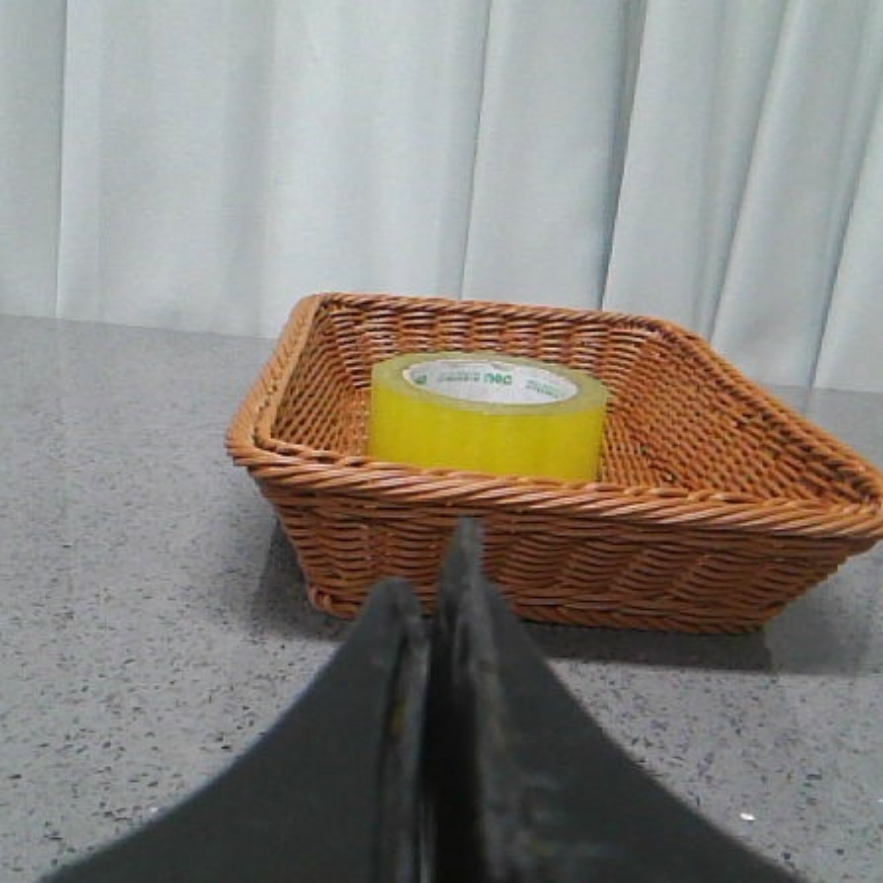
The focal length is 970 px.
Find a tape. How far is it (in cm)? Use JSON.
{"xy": [488, 413], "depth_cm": 40.2}
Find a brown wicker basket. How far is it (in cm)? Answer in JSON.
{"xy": [725, 504], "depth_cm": 31.9}
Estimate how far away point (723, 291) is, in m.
0.793
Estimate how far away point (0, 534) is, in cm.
39.2
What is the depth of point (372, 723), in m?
0.083
